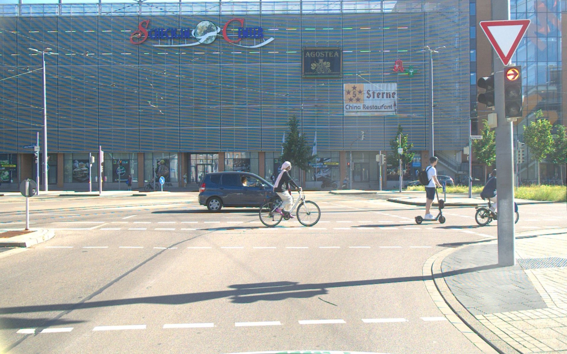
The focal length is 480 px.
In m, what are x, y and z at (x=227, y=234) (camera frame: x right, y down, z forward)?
(-1.52, 1.44, 12.03)

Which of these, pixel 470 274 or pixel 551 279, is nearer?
pixel 551 279

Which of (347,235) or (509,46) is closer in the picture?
(509,46)

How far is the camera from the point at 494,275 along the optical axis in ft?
23.6

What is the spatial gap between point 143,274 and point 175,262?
106 cm

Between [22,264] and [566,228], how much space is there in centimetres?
1364

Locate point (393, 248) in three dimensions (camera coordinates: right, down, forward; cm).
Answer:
(227, 152, 1023)

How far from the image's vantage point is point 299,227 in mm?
13683

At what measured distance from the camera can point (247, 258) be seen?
28.5 ft

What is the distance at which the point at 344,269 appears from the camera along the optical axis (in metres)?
7.94

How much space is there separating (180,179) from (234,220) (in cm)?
4973

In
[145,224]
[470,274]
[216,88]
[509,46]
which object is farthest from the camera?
[216,88]

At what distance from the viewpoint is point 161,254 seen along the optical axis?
9.18m

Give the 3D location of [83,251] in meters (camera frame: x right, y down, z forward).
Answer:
(-3.98, 1.43, 9.27)

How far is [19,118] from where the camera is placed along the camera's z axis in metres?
63.2

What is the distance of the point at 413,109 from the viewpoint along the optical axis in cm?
6266

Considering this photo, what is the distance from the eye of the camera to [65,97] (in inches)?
2479

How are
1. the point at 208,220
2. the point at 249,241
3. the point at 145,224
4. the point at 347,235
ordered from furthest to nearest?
the point at 208,220, the point at 145,224, the point at 347,235, the point at 249,241

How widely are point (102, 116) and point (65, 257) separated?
193 ft

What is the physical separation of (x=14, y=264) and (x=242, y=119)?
183 feet

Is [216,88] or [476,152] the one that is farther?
[216,88]

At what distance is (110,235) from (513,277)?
28.9 ft

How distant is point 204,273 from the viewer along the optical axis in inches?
292
